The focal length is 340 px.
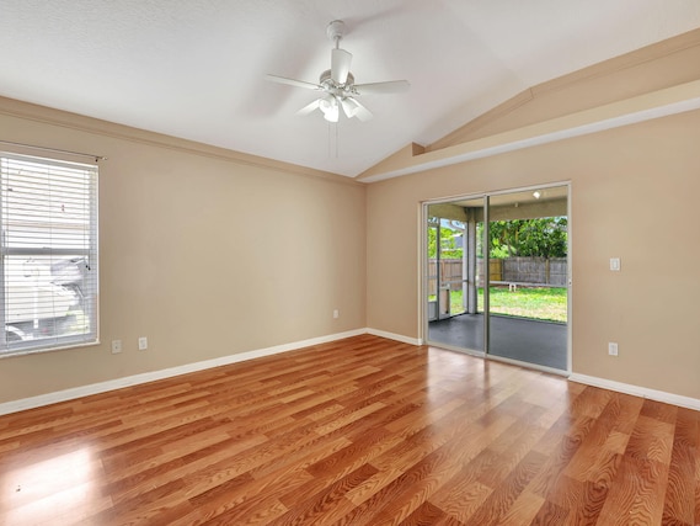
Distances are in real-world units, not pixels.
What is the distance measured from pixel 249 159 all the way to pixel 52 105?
6.01 feet

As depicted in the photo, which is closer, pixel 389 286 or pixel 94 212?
pixel 94 212

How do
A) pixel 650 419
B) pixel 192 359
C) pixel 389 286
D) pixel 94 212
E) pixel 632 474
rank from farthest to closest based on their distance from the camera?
pixel 389 286 → pixel 192 359 → pixel 94 212 → pixel 650 419 → pixel 632 474

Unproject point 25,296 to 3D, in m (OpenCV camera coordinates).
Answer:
(-2.79, 0.29, 2.94)

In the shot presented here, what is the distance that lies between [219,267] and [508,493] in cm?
349

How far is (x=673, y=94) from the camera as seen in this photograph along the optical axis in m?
2.74

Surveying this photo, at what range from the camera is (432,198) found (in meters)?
4.74

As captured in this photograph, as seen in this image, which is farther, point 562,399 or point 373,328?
point 373,328

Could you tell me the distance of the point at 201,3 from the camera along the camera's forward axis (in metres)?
2.22

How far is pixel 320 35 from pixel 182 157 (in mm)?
2056

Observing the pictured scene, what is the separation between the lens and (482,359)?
13.7 feet

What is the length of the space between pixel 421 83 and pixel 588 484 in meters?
3.45

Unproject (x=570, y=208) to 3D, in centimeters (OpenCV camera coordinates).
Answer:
(230, -56, 351)

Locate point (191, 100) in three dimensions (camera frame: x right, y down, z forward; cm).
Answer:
(-146, -150, 313)

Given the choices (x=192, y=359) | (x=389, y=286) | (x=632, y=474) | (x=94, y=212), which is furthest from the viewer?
(x=389, y=286)

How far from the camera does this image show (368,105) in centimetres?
363

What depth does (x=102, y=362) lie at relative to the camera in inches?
129

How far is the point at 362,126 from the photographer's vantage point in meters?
3.99

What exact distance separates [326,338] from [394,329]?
3.46 ft

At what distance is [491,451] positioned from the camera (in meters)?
2.22

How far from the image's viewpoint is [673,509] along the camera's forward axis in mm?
1708

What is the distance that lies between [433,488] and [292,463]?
2.81ft
